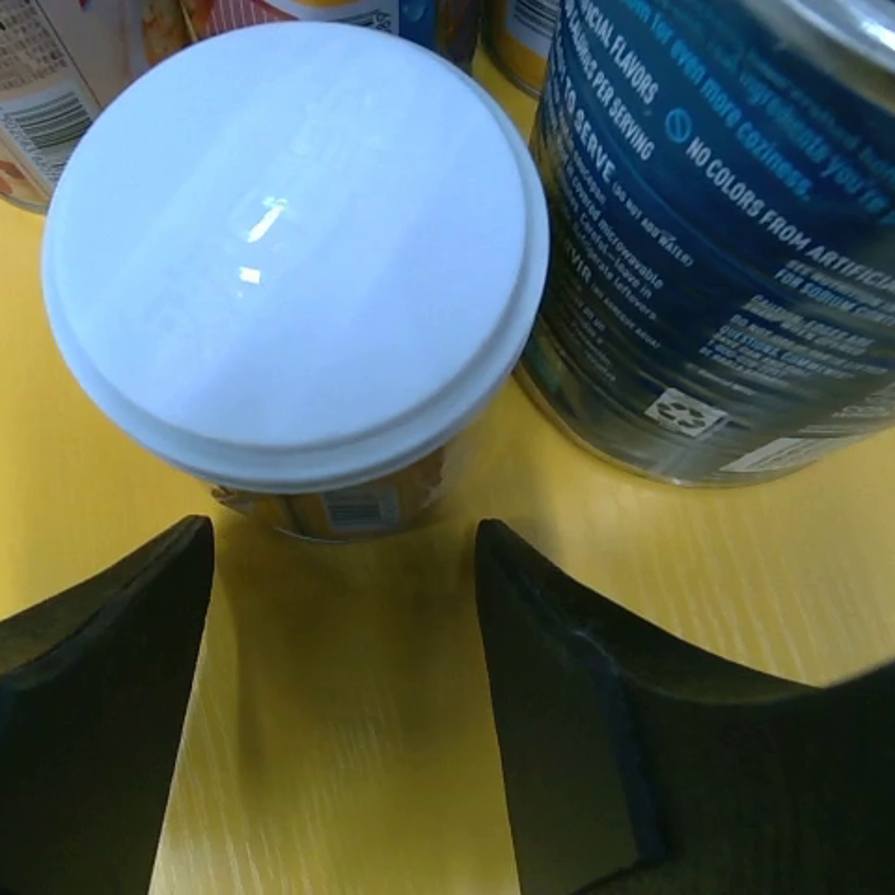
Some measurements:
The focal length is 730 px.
Query: Any idea how wide the lid located at [297, 234] is (metres)? Roughly is fine. Answer in a sentence.
Result: My estimate is 0.06m.
Query: In this picture, how far from the camera is the blue silver-topped can located at [757, 163] (metres)? Roughly is fine. Tell me briefly.
Result: Maybe 0.07m.
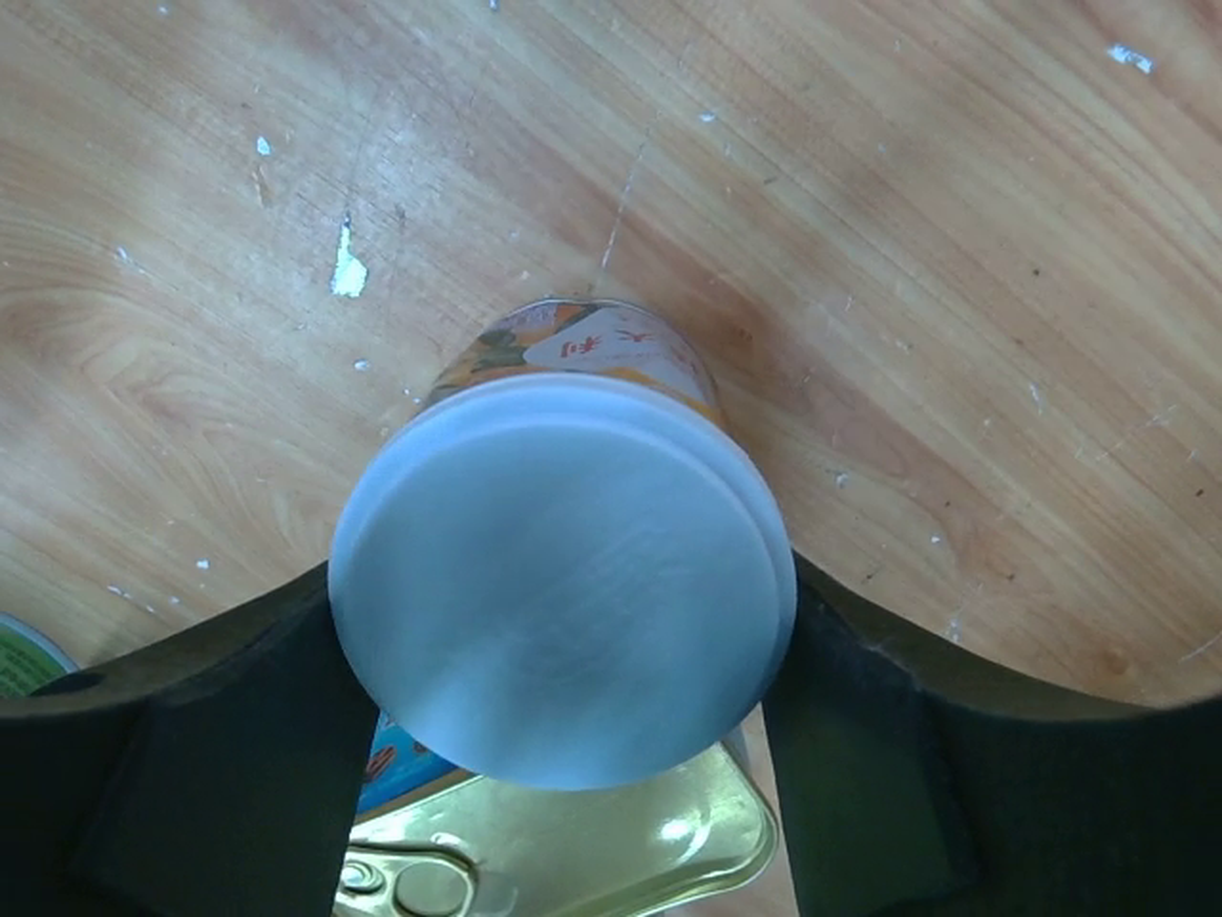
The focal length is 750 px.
Query: Any idea how wide the white plastic lid located at [562, 583] is (metres)? Roughly is fine. Answer in a sentence.
Result: My estimate is 0.06m.
Query: In this picture, how far from the camera is the white plastic lid located at [562, 583] (metres)? Roughly is fine. Tell me briefly.
Result: Maybe 0.10m.
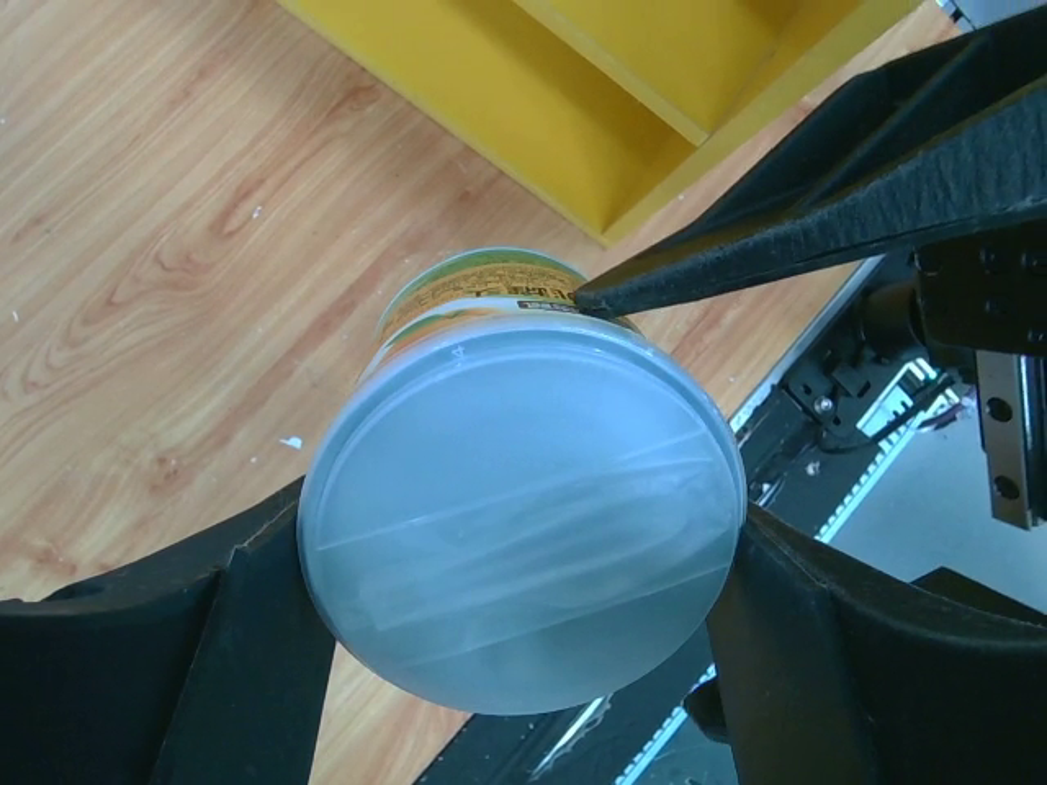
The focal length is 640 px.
Query: In this picture, how far from the camera is the lid located at [521, 514] (metres)? Roughly is fine. Tell me briefly.
Result: Maybe 0.10m.
